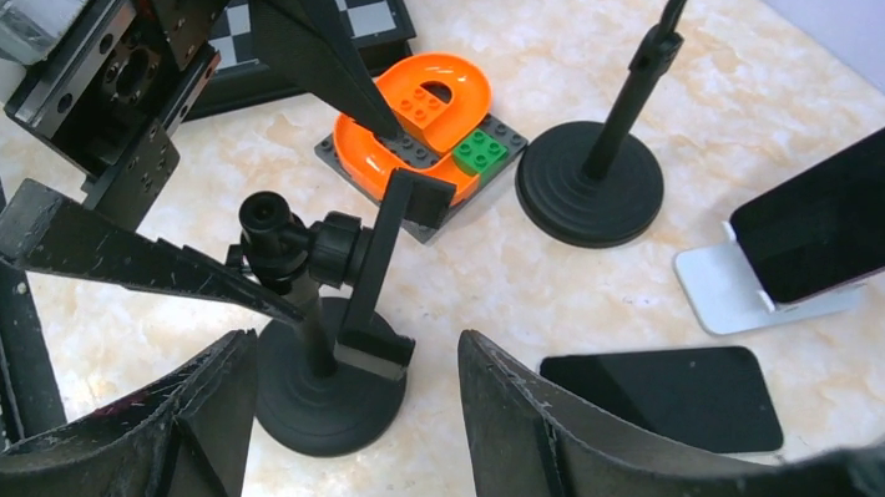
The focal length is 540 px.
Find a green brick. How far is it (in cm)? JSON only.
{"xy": [480, 153], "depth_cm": 41.7}
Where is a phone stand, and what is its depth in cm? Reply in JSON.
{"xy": [733, 308], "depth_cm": 37.7}
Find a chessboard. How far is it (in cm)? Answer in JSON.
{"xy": [246, 85], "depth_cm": 47.7}
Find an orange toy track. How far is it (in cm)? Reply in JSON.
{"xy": [436, 121], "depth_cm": 43.9}
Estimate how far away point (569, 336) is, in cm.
38.5
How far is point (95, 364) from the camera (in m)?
0.401
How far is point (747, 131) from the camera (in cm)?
44.6
